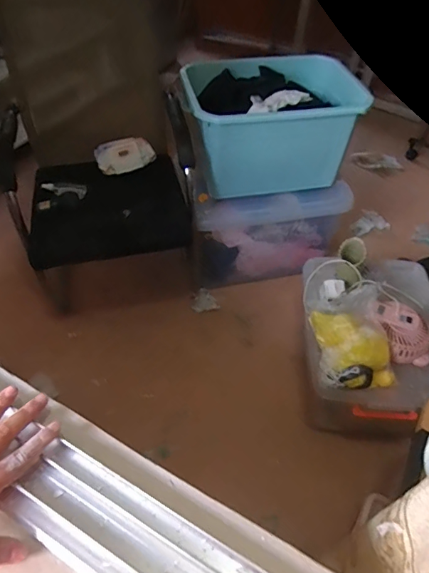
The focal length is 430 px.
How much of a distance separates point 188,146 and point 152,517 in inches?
47.11

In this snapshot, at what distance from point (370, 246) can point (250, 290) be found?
565mm

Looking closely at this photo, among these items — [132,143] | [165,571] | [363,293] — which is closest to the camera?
[165,571]

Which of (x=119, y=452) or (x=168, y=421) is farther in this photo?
(x=168, y=421)

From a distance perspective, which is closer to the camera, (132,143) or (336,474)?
(336,474)

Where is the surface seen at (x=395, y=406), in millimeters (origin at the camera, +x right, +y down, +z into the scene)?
(475, 314, 1130)

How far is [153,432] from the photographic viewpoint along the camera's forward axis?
1.320m

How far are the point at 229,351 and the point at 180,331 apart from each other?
195 millimetres

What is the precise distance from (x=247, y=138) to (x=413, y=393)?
862 mm

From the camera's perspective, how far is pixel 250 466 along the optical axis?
1.362 metres

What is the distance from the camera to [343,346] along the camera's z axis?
1.078 metres

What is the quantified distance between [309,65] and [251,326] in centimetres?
96.4

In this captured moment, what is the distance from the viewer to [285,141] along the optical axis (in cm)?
135.0

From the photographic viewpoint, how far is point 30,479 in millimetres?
401

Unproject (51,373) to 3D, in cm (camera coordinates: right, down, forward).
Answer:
(-54.2, 28.8, 144.6)

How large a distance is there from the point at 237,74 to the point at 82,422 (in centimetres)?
145.8

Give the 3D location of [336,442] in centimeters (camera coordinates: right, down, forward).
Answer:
(37.3, 47.6, 131.8)

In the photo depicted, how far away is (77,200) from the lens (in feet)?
4.640

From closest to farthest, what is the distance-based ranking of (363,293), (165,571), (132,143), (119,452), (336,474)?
1. (165,571)
2. (119,452)
3. (363,293)
4. (336,474)
5. (132,143)

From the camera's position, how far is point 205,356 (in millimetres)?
1542

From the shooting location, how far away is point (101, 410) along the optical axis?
1.359 meters

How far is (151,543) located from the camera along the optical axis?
0.372 m

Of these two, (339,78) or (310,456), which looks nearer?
(310,456)
